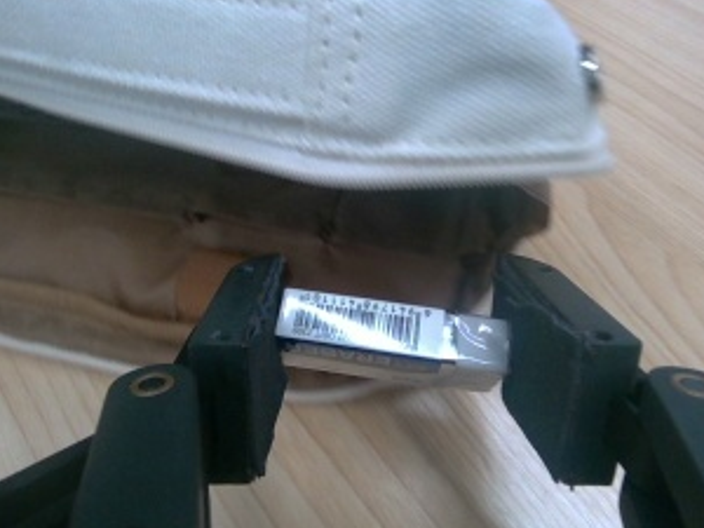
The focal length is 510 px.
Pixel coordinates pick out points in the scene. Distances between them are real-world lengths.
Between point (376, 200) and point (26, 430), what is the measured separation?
4.65 inches

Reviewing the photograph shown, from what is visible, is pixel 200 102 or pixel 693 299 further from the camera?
pixel 693 299

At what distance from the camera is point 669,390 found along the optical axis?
0.214ft

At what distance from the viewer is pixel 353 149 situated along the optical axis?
0.268ft

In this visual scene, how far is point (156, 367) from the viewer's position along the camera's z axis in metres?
0.07

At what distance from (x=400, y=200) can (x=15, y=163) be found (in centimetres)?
13.5

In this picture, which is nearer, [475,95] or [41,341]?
[475,95]

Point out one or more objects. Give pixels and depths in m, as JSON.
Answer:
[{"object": "barcode label", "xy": [388, 334], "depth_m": 0.081}]

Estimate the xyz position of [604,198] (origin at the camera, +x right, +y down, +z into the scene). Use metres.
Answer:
(0.081, -0.021, 0.165)

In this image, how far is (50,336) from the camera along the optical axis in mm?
148

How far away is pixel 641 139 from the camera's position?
0.17 meters

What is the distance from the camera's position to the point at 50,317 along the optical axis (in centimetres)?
15.0

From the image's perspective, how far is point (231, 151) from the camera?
0.08 metres

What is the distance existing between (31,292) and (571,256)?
16.4 cm

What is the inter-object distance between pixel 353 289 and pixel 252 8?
0.247 feet

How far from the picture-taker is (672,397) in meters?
0.06

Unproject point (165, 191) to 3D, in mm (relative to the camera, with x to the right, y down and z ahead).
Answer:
(-61, -24, 164)
